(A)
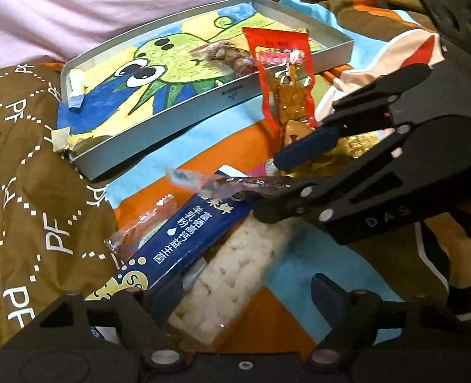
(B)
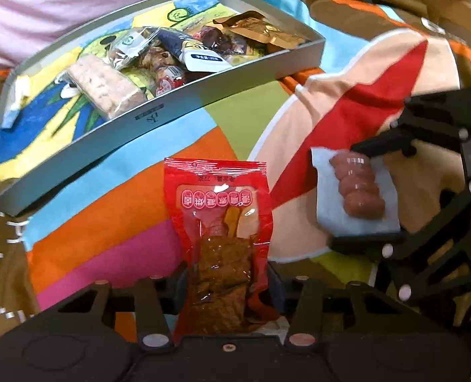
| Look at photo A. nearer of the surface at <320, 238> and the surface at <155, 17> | the surface at <320, 238> |
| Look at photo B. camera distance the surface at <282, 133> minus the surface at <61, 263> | 5.7 cm |
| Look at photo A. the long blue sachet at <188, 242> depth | 16.6 cm |
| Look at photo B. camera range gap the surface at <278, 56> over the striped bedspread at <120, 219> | 2.6 cm |
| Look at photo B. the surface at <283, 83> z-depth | 22.3 cm |
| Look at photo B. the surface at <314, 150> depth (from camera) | 19.5 cm |
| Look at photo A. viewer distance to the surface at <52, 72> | 28.9 cm |
